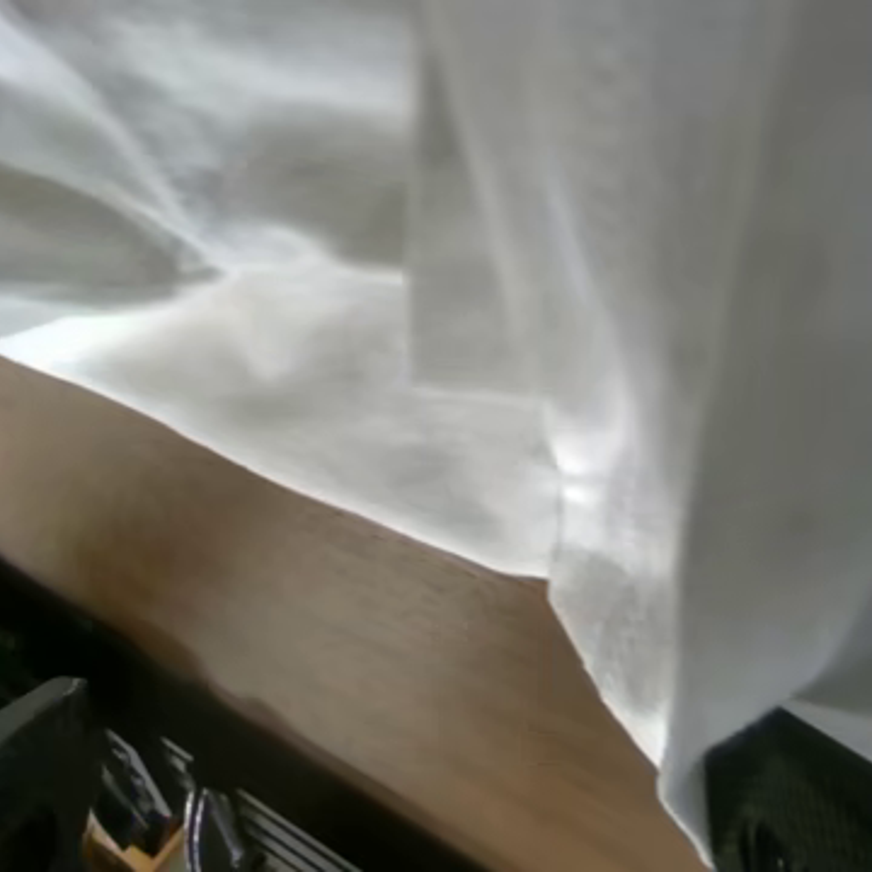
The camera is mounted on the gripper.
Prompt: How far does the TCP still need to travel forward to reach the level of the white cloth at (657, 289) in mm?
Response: 23

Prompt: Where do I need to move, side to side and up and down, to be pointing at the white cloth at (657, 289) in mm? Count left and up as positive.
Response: -32, 47

